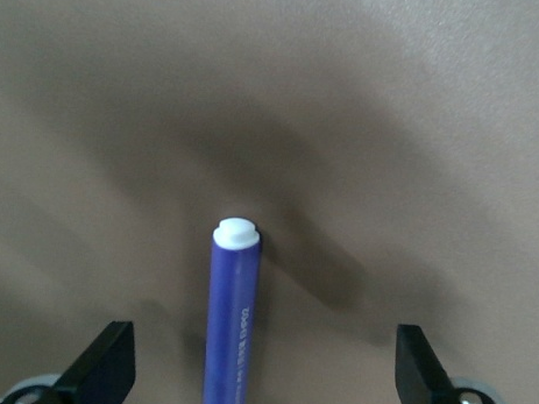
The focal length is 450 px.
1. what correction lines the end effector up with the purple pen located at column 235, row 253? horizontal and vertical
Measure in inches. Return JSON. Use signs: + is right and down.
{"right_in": -0.3, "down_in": -1.4}
